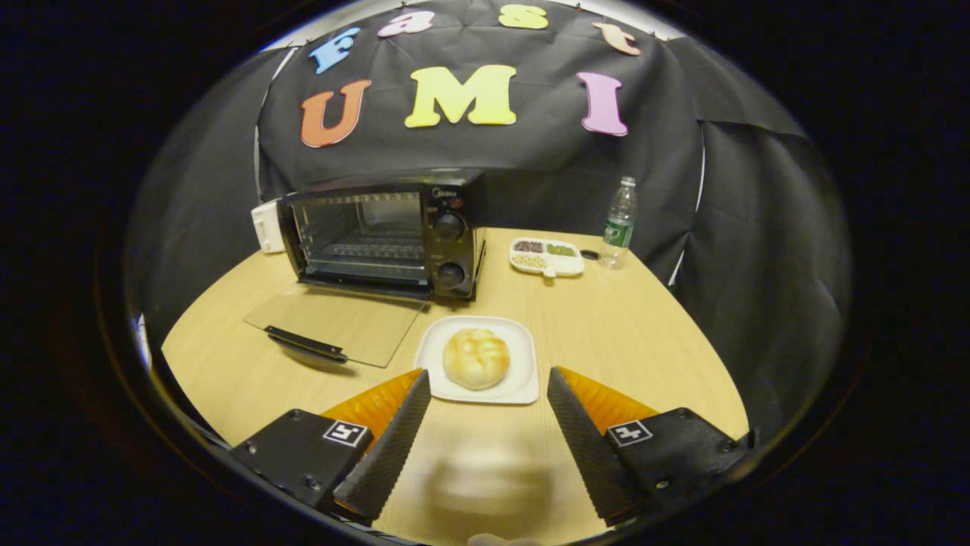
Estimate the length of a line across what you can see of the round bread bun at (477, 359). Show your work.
True span ≈ 7.5 cm
Edge pixels: (442, 359), (510, 359)
Apparent span = 510 - 442 = 68 px
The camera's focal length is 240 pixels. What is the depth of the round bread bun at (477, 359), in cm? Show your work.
Depth = focal length * true span / apparent span = 240 * 7.5 / 68 = 26.5 cm
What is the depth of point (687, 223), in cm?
67.6
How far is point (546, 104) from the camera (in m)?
0.55
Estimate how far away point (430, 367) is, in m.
0.28
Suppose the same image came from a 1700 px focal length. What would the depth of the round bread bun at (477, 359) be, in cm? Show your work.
Depth = focal length * true span / apparent span = 1700 * 7.5 / 68 = 187.5 cm
